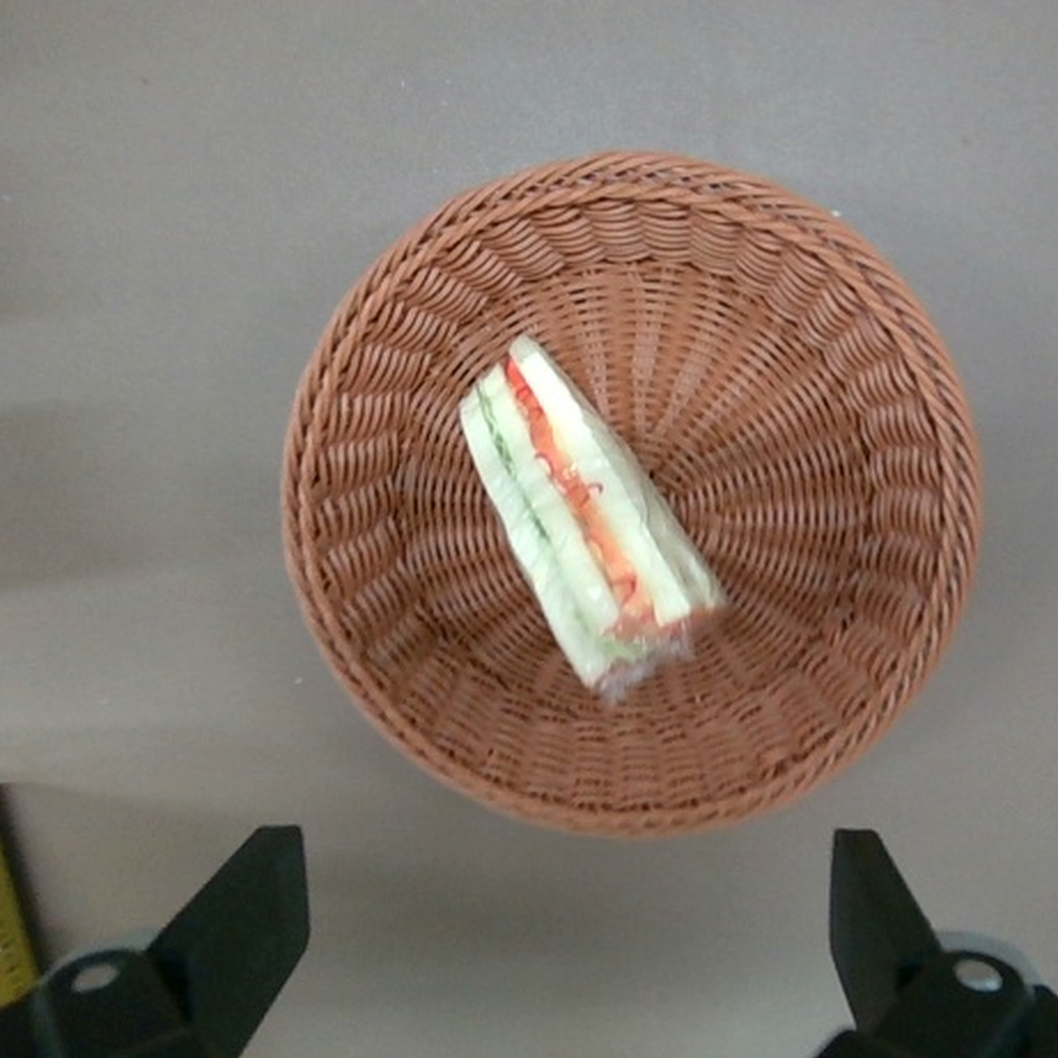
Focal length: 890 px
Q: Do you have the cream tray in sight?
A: no
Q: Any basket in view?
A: yes
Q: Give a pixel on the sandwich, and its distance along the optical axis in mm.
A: (584, 522), 326 mm
